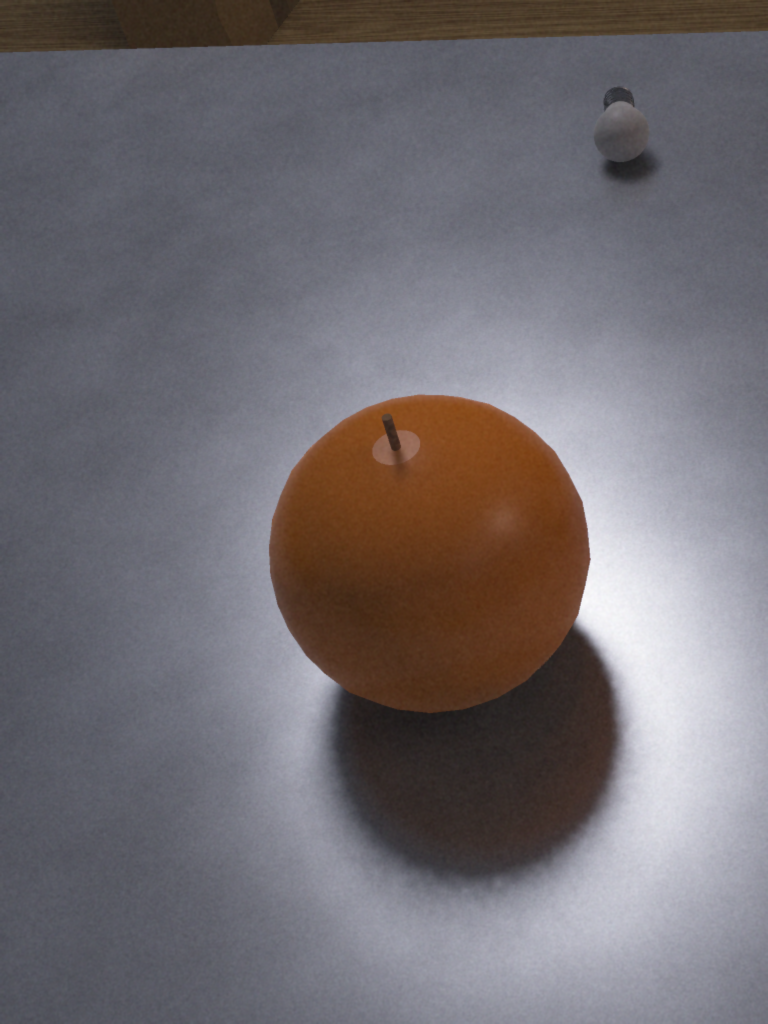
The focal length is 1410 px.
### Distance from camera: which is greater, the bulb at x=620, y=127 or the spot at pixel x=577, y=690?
the bulb at x=620, y=127

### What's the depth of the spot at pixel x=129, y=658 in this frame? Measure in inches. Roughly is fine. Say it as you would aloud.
seventeen inches

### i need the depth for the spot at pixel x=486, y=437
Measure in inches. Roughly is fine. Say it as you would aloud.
fourteen inches

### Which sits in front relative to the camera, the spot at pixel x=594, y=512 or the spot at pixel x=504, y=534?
the spot at pixel x=504, y=534

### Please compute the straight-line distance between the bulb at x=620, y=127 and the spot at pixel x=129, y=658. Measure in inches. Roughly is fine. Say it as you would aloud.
eleven inches

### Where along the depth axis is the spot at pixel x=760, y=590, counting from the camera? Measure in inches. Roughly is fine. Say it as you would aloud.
fifteen inches

